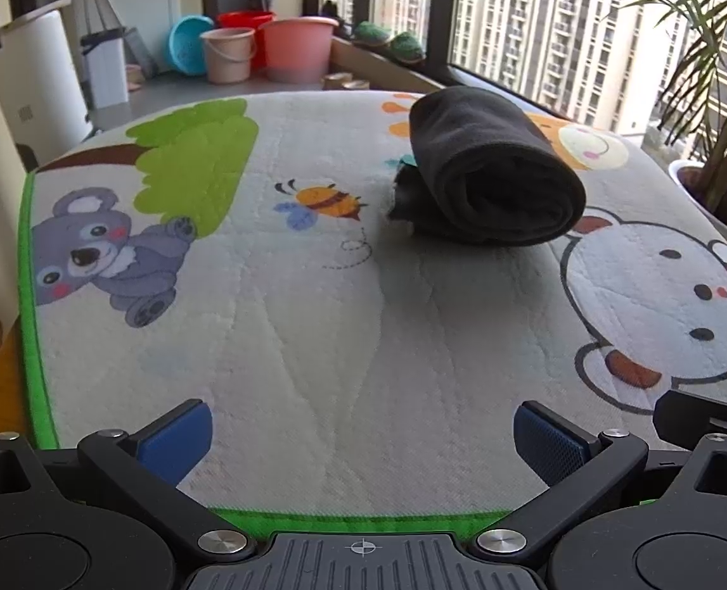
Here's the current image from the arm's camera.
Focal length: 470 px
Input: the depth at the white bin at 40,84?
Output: Approx. 549 mm.
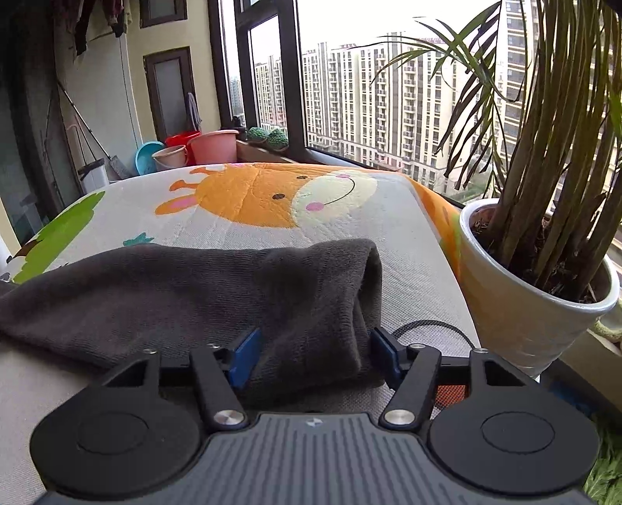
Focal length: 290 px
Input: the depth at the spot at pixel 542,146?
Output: Approx. 271 mm.
